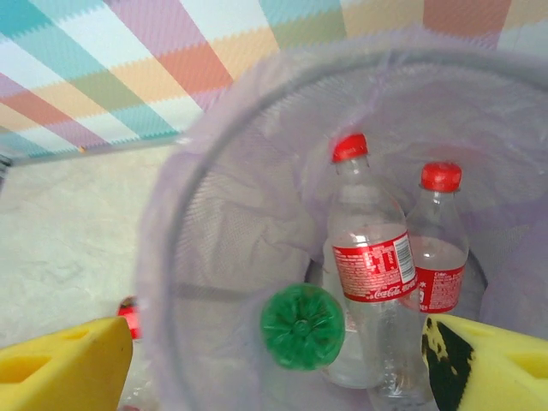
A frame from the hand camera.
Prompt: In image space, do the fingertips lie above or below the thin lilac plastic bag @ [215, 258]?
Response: below

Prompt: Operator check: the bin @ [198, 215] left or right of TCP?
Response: left

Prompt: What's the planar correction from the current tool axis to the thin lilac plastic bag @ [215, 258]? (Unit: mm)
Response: 42 millimeters to the left, 71 millimeters down

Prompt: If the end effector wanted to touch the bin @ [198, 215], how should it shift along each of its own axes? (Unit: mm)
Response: 50 millimeters to the left, 31 millimeters down, 129 millimeters forward

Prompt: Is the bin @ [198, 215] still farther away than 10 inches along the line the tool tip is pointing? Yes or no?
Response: no

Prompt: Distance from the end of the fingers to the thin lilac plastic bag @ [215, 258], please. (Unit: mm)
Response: 160 millimeters

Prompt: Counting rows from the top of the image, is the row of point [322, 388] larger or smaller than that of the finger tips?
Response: larger

